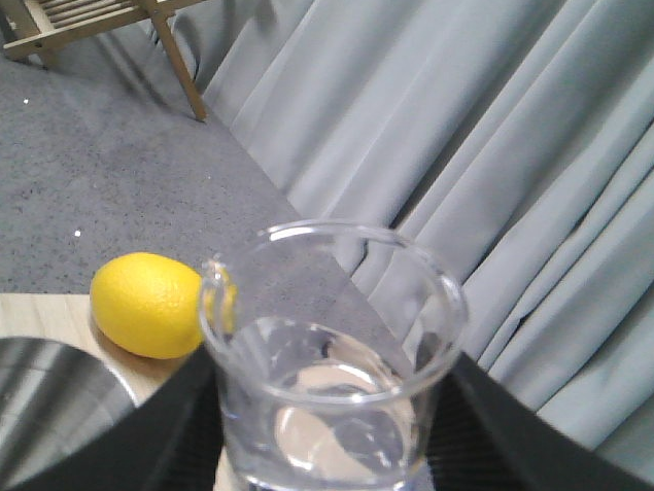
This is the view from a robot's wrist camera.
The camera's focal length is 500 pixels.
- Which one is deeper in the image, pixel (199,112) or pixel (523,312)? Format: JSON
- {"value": "pixel (199,112)"}
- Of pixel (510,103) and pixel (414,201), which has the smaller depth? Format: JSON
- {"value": "pixel (510,103)"}
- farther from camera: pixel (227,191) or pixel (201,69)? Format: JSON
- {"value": "pixel (201,69)"}
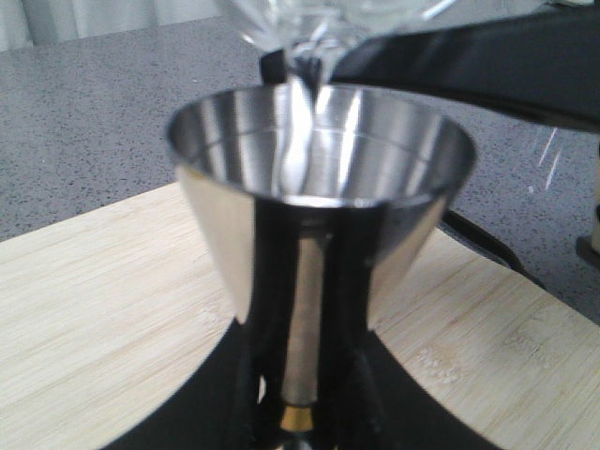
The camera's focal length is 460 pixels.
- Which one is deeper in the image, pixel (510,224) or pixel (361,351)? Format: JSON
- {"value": "pixel (510,224)"}
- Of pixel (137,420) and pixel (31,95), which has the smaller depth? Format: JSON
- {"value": "pixel (137,420)"}
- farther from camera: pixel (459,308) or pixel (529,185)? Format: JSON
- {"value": "pixel (529,185)"}
